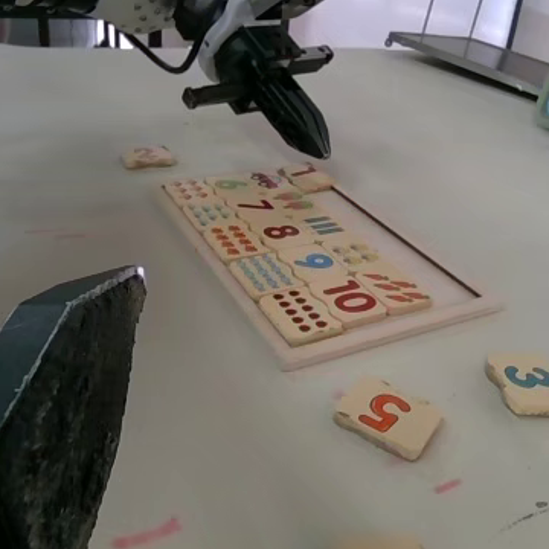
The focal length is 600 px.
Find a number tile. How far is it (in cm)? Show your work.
Pixel: (400, 421)
Edges: (346, 395), (431, 437)
Span in the image = √((431 − 346)² + (437 − 395)²) = 95 px
Real span ≈ 3.5 cm
Depth = focal length × real span ÷ span in the image = 600 × 3.5 ÷ 95 = 22.1 cm
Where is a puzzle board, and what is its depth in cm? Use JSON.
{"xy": [362, 311], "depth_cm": 28.2}
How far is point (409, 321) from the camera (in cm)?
28.2
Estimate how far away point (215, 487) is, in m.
0.193
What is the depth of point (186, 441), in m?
0.209
